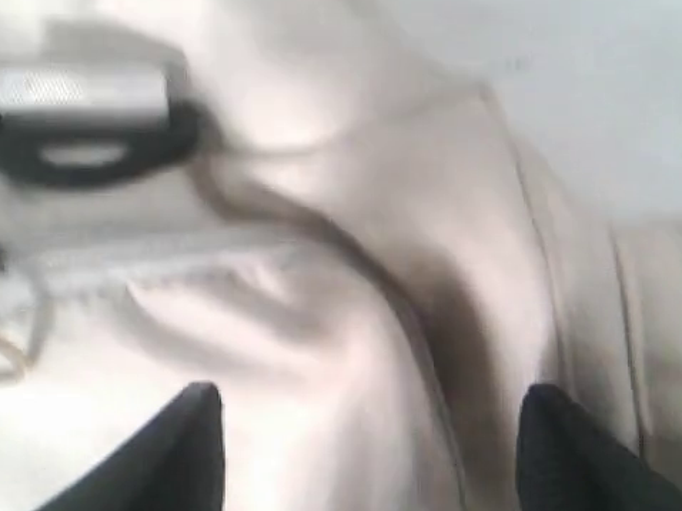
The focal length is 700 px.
Pixel <577, 506> is at a depth of 91 millimeters.
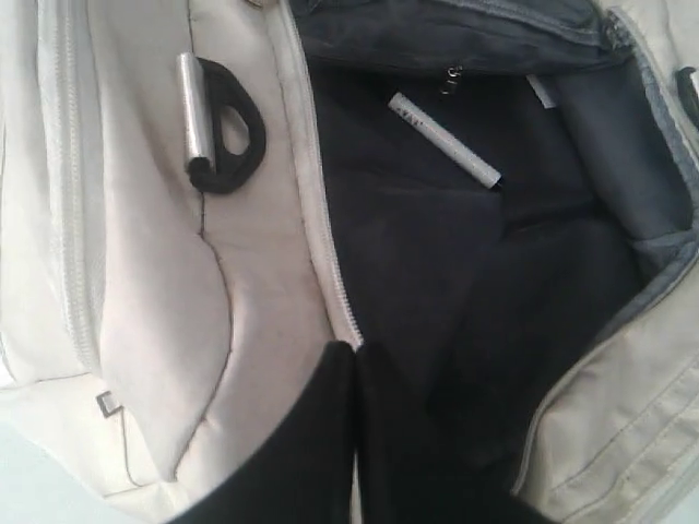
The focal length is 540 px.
Pixel <249, 36> is at a depth of 197 millimeters.
